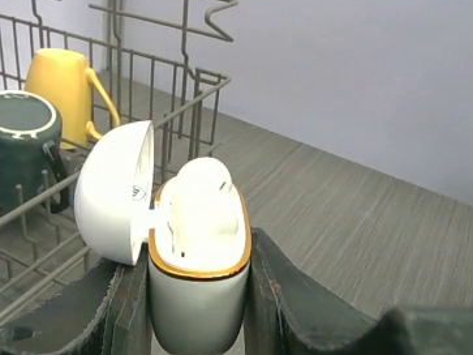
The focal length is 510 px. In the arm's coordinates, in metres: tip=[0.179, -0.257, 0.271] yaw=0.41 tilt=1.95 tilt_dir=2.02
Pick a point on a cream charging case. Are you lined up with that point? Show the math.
Cream charging case: at (196, 231)
Where the gripper would land if lowered straight down: (198, 239)
Error right in the picture ~ -0.002 m
Error up in the picture ~ -0.030 m
Picture right, in the arm's axes = (cos(yaw), sin(yaw)) = (cos(0.41), sin(0.41)) = (0.917, 0.399)
Picture up, in the arm's axes = (-sin(yaw), cos(yaw)) = (-0.399, 0.917)
Move = error right * picture right + error up * picture up = -0.002 * (0.917, 0.399) + (-0.030) * (-0.399, 0.917) = (0.010, -0.028) m
Target = tip + move = (0.179, -0.257) + (0.010, -0.028) = (0.189, -0.285) m
Length of the move = sqrt(0.010**2 + (-0.028)**2) = 0.030 m
Lined up (within 0.02 m)? 0.030 >= 0.02, so no
